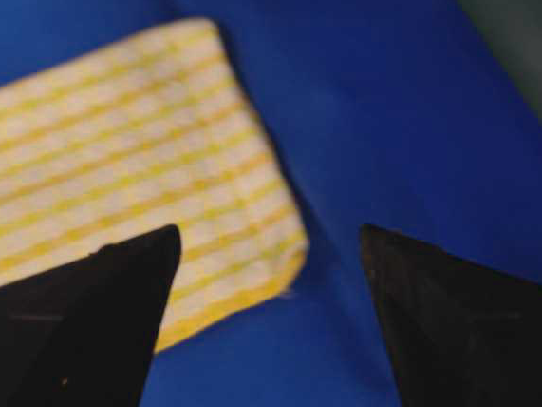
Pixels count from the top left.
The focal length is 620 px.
Of pixel x=257, y=374 and pixel x=74, y=95, which one is farther from the camera? Answer: pixel x=74, y=95
What is the depth value of pixel x=262, y=209? Measure in inches. Leave out the unit. Answer: 10.2
So how far away from us is pixel x=196, y=157 in this picture? Measure in inches. Leave out the unit. Answer: 10.5
